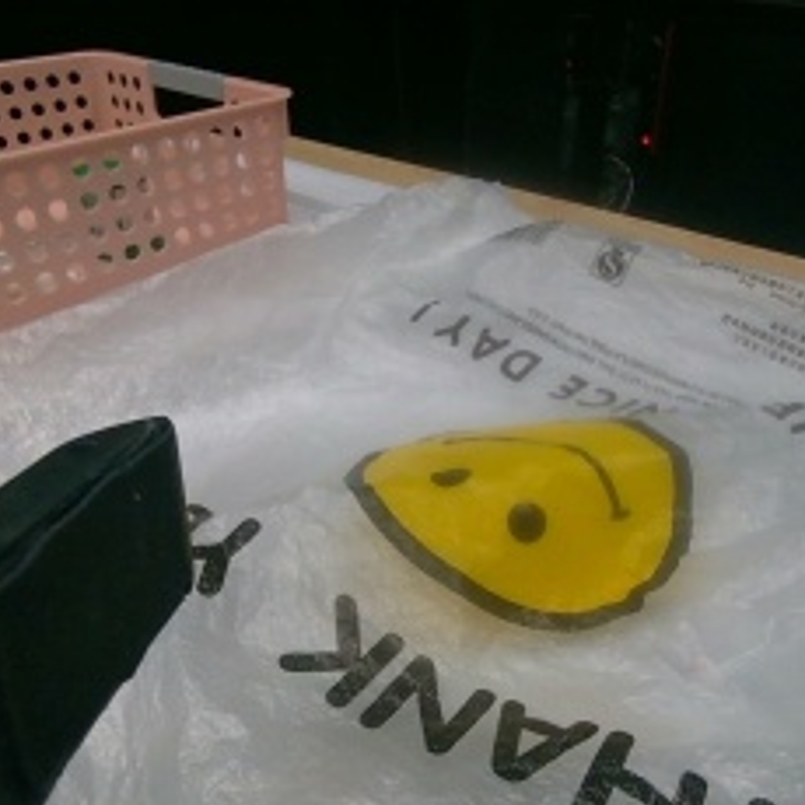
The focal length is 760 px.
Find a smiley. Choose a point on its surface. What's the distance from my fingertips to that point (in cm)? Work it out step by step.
Where the fingertips would meet: at (556, 464), depth ≈ 11.2 cm
Smiley: at (537, 512), depth ≈ 22.6 cm
Forward = object depth - fingertip depth = 22.6 - 11.2 = 11.4 cm
Right of the fingertips ≈ 0.3 cm
Down from the fingertips ≈ 2.1 cm
Distance = √(forward² + right² + down²) = √(11.4² + 0.3² + 2.1²) = 11.6 cm
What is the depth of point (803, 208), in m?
1.678
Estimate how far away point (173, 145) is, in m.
0.380
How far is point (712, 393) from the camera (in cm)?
31.5
